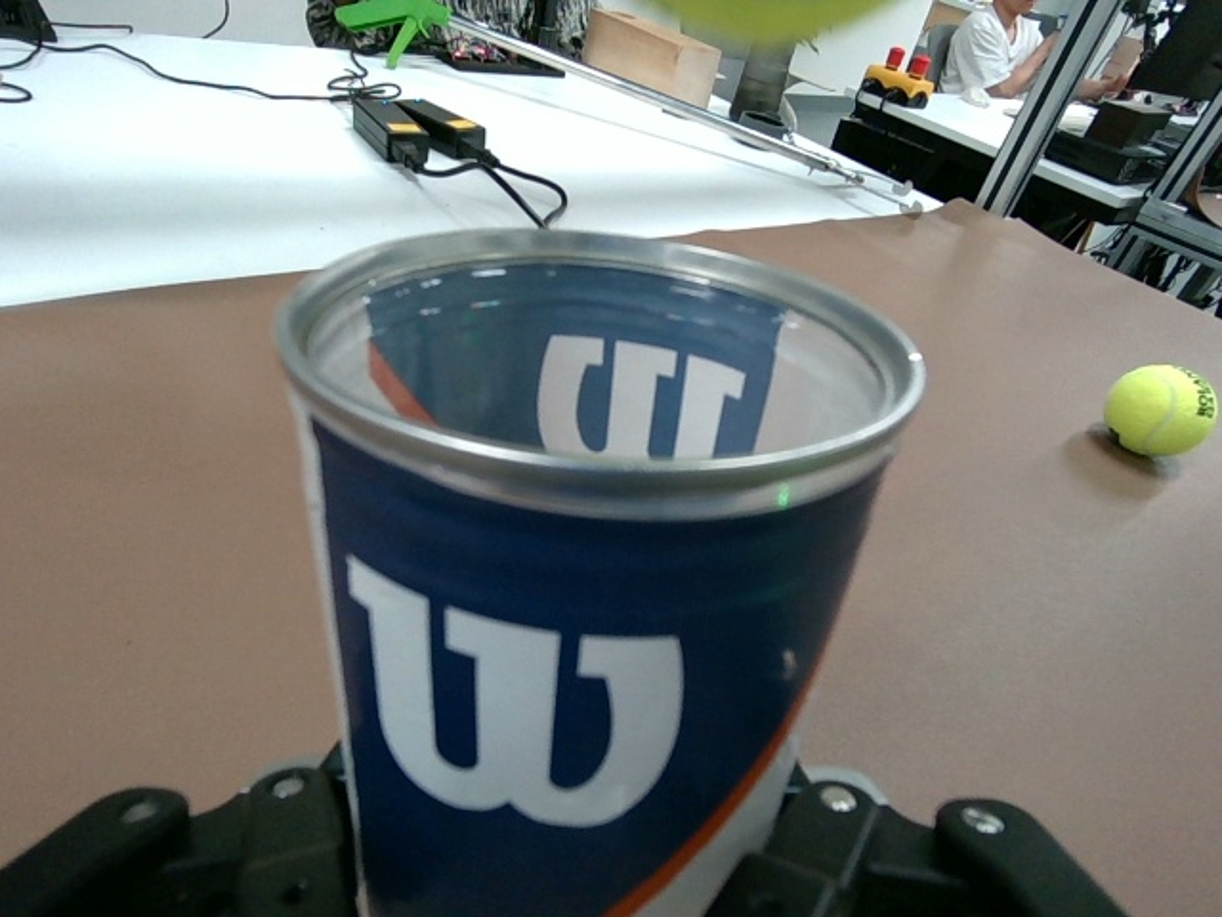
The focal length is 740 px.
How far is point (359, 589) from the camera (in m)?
0.086
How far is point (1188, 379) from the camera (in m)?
0.508
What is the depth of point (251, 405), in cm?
37.9
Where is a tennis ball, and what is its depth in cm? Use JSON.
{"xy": [1159, 411], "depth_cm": 50.4}
